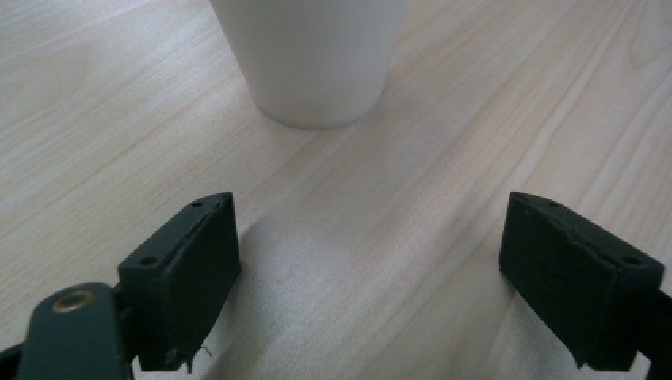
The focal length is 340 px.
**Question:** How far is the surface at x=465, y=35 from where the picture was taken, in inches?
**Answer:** 6.1 inches from the camera.

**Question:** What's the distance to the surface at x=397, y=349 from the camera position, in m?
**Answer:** 0.097 meters, roughly.

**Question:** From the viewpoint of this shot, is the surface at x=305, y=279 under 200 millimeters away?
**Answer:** Yes.

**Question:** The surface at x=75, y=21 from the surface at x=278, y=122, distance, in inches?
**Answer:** Roughly 4.6 inches.

